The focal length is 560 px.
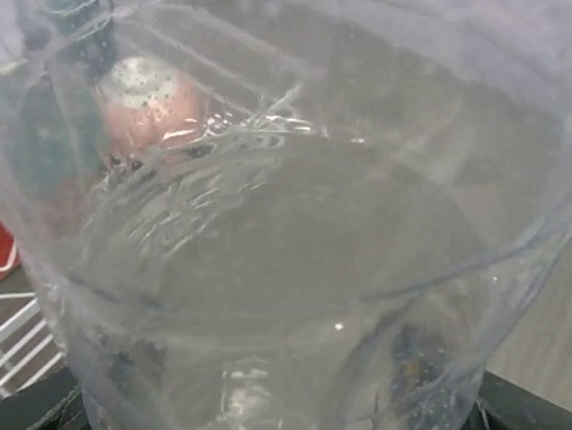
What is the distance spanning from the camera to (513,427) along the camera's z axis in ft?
0.250

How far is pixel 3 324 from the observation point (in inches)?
16.20

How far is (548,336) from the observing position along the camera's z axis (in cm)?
45.6

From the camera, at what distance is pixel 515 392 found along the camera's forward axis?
94 mm

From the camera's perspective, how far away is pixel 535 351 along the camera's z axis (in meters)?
0.444

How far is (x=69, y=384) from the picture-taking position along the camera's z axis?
0.097 metres

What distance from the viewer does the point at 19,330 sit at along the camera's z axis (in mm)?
411

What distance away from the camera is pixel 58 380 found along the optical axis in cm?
10.0
